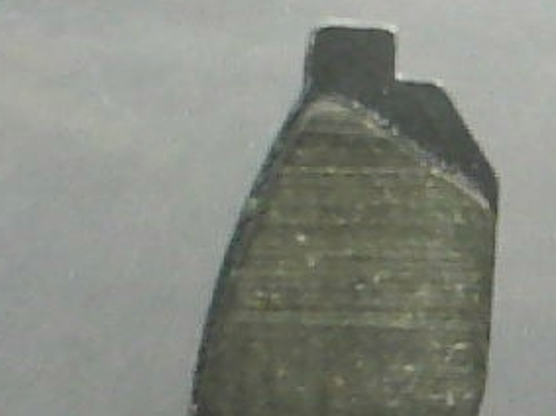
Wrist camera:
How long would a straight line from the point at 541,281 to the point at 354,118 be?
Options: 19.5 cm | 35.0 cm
35.0 cm

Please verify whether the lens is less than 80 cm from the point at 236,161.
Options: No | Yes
Yes

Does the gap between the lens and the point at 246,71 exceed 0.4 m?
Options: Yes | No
Yes

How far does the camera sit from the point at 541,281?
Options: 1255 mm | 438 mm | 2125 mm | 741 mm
438 mm

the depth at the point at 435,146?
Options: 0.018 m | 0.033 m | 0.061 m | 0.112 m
0.112 m

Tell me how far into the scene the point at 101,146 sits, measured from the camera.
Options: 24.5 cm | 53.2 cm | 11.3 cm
53.2 cm

